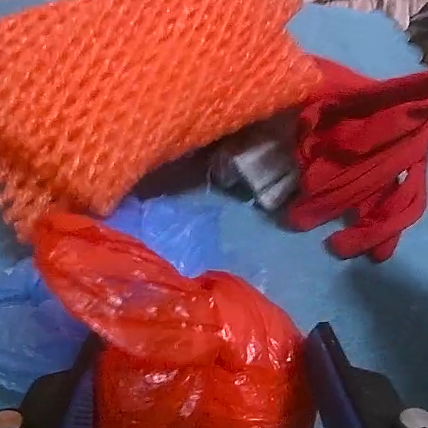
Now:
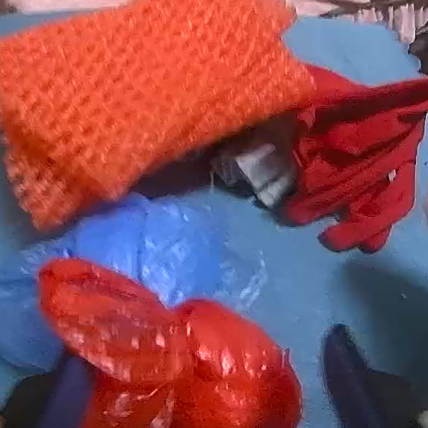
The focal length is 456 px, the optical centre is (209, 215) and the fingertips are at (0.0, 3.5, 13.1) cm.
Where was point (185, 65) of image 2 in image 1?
[181, 58]
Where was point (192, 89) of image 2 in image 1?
[189, 86]
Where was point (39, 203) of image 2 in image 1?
[23, 215]
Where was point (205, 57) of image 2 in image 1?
[203, 49]
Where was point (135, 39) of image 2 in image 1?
[125, 28]
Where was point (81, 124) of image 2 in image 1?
[66, 128]
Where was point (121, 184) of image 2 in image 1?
[111, 198]
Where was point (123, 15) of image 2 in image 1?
[112, 0]
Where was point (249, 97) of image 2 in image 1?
[251, 93]
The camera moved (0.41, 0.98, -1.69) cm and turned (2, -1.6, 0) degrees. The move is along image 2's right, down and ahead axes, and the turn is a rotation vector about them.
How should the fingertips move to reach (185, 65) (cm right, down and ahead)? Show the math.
Match in image 1: (181, 58)
Lens distortion: small
With the camera's turn undone = (181, 58) rotated by (-2, 1.6, 0) degrees = (194, 76)
Shift in y = 76 - 65 = 11 px
Pixels from centre = 76 - 215 = -139 px
Depth = (focal length * move down - pixels from centre * move ahead) / shift = (456 * 0.98 - (-139) * (-1.69)) / 11 = (446.88 - 234.91) / 11 = 211.97 / 11 = 19.3 cm
Right of the camera ~ -1.1 cm
Down from the camera ~ -6.6 cm
Offset = (right, down, depth) - fingertips = (-1.1, -6.6, 19.3) - (0.0, 3.5, 13.1) = (-1.1, -10.1, 6.2) cm
Would closing now pinch that exact spot? no
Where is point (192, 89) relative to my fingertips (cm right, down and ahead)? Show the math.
Match in image 1: (189, 86)
Lens distortion: small
With the camera's turn undone = (189, 86) rotated by (-2, 1.6, 0) degrees = (202, 103)
Shift in y = 103 - 89 = 14 px
Pixels from centre = 103 - 215 = -112 px
Depth = (focal length * move down - pixels from centre * move ahead) / shift = (456 * 0.98 - (-112) * (-1.69)) / 14 = (446.88 - 189.28) / 14 = 257.6 / 14 = 18.4 cm
Right of the camera ~ -0.7 cm
Down from the camera ~ -5.3 cm
Offset = (right, down, depth) - fingertips = (-0.7, -5.3, 18.4) - (0.0, 3.5, 13.1) = (-0.7, -8.8, 5.3) cm
Would closing now pinch that exact spot? no
